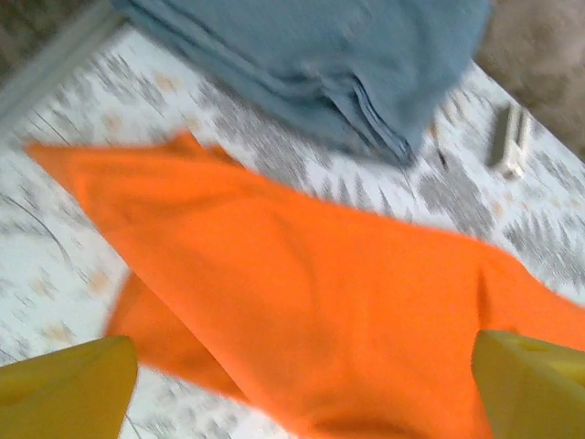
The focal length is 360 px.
[request] What depth does the camera see the point at (101, 273) at? Measure in millimeters. Roughly is fine.
[reply] around 290 millimeters
[request] how far is it the point at (101, 273) to the point at (487, 264)
Measure in millimeters. Roughly is fine.
[reply] around 410 millimeters
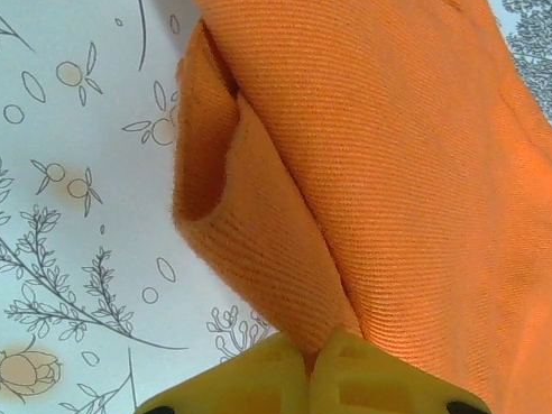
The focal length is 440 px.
[request] What depth does the camera see the point at (493, 336) at? Measure in millimeters. Roughly is fine.
[reply] around 209 millimeters
[request] how far is it the point at (129, 367) to the point at (477, 290)
Measure in millimeters. Roughly is fine.
[reply] around 154 millimeters
